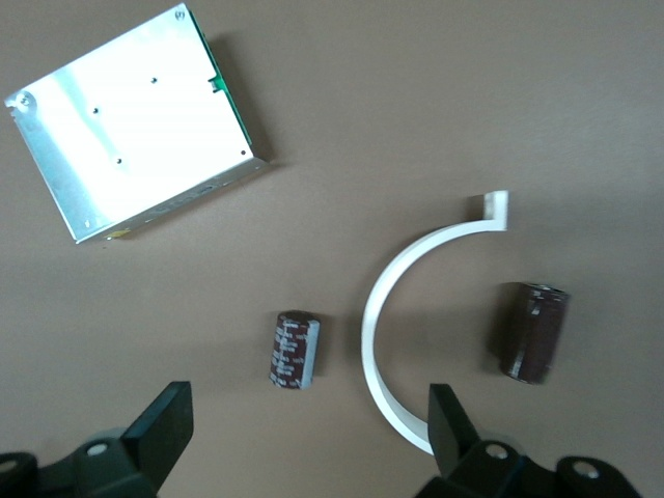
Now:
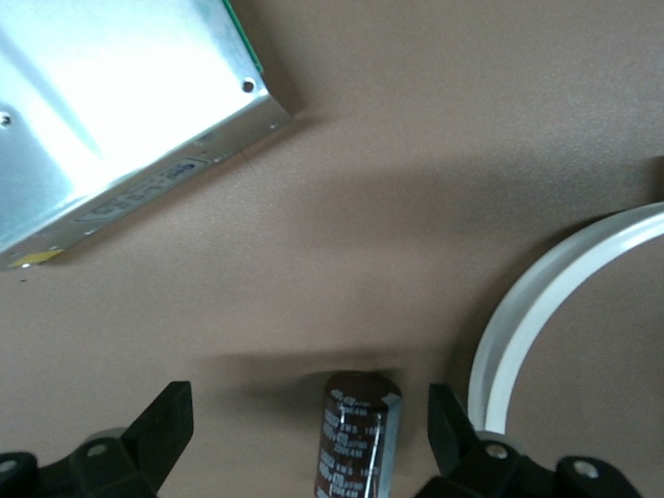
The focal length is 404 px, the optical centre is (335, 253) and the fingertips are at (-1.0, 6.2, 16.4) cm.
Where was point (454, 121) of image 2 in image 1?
[360, 169]
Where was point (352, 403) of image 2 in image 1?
[290, 321]
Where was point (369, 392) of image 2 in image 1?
[301, 317]
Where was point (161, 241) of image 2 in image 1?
[189, 228]
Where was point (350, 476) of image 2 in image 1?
[287, 362]
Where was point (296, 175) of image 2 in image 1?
[269, 195]
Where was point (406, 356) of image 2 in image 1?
[326, 301]
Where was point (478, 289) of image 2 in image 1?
[368, 266]
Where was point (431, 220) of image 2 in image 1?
[343, 225]
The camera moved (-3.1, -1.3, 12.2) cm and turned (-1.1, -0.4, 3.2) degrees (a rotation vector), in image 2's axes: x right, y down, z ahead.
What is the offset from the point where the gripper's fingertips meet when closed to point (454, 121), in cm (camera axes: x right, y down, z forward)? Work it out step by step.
Same point in image 1: (360, 169)
Lens distortion: small
With the camera's turn undone = (360, 169) rotated by (1.1, 0.4, -3.2) degrees = (358, 159)
Disparity in x = 358 - 454 = -96 px
Pixels from centre = 358 - 335 = 23 px
Depth = (focal length × move right - pixels from centre × move ahead) / disparity = (404 × (-3.1) - 23 × 12.2) / (-96) = (-1252.4 - 280.6) / (-96) = -1533 / (-96) = 16.0 cm
Right of the camera = (x - centre x) × depth / focal length = (454 - 335) × 16.0 / 404 = 4.7 cm
Down from the camera = (y - centre y) × depth / focal length = (121 - 253) × 16.0 / 404 = -5.2 cm
Offset = (right, down, depth) - fingertips = (4.7, -5.2, 16.0) - (-1.0, 6.2, 16.4) = (5.7, -11.4, -0.4) cm
Between the fingers? no
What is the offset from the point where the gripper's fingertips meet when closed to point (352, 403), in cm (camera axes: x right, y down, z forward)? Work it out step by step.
Same point in image 1: (290, 321)
Lens distortion: small
With the camera's turn undone = (290, 321) rotated by (1.1, 0.4, -3.2) degrees = (297, 315)
Disparity in y = 315 - 403 = -88 px
Pixels from centre = 315 - 253 = 62 px
Depth = (focal length × move down - pixels from centre × move ahead) / disparity = (404 × (-1.3) - 62 × 12.2) / (-88) = (-525.2 - 756.4) / (-88) = -1281.6 / (-88) = 14.6 cm
Right of the camera = (x - centre x) × depth / focal length = (352 - 335) × 14.6 / 404 = 0.6 cm
Down from the camera = (y - centre y) × depth / focal length = (403 - 253) × 14.6 / 404 = 5.4 cm
Offset = (right, down, depth) - fingertips = (0.6, 5.4, 14.6) - (-1.0, 6.2, 16.4) = (1.6, -0.8, -1.8) cm
Between the fingers? yes
